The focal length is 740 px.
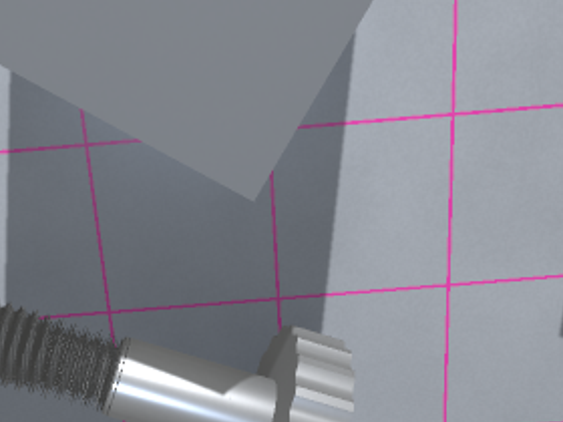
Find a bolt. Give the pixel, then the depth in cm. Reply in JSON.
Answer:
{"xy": [153, 388], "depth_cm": 13.3}

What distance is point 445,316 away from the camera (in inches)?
6.47

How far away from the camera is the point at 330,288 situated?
160 millimetres

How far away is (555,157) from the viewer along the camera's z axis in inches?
6.18

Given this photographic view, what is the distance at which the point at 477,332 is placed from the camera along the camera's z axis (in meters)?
0.166
